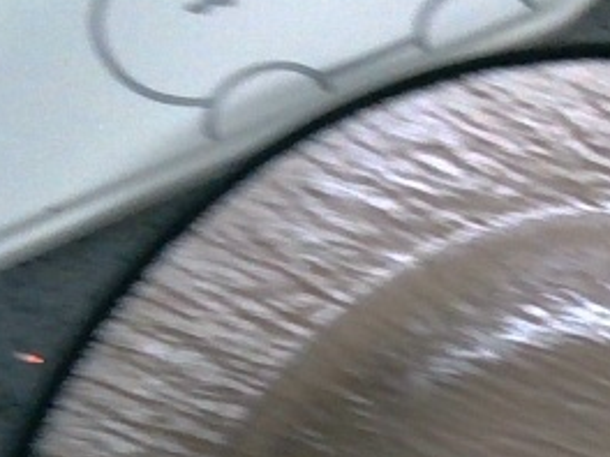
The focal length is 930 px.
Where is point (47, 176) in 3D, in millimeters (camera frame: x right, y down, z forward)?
(-51, -10, 191)

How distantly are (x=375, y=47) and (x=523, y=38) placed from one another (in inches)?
1.24

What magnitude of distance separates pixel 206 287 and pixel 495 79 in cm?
5.7

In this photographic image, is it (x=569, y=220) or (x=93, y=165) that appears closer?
(x=569, y=220)

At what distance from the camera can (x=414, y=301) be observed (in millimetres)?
155

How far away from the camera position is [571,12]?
0.20m

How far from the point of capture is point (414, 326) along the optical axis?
0.511ft

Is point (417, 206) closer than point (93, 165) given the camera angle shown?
Yes

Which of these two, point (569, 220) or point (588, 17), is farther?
point (588, 17)

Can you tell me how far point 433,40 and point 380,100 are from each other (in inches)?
2.19

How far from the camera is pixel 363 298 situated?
15.2 centimetres

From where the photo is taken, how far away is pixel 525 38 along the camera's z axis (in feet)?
0.65

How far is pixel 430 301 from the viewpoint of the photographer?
0.512 feet

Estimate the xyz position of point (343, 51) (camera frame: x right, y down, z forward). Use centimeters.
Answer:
(0.8, -3.7, 19.9)

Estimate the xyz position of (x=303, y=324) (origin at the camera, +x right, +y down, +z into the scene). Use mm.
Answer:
(0, 16, 149)

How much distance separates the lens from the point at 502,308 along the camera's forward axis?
0.16 m

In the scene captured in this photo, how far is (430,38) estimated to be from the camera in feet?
0.66

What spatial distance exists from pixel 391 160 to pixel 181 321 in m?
0.04

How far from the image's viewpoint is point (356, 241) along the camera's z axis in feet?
0.49

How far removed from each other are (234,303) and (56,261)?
2.20 inches

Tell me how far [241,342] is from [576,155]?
0.06 meters
